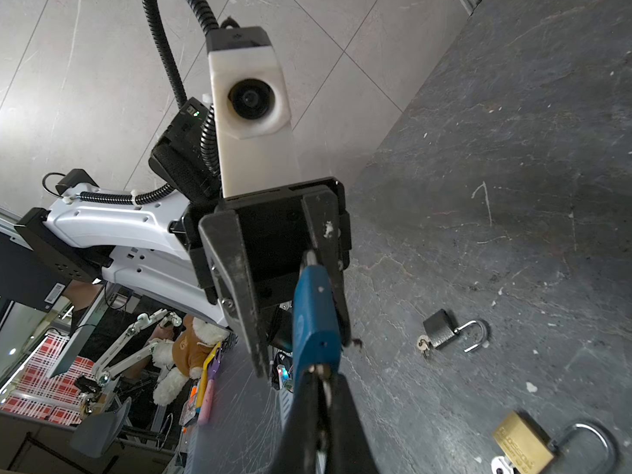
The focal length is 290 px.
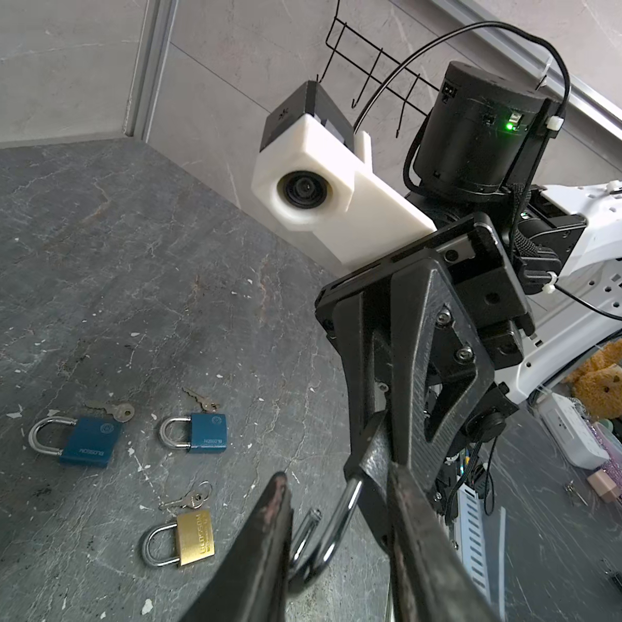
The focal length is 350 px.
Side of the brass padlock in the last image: left.
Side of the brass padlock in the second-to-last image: right.
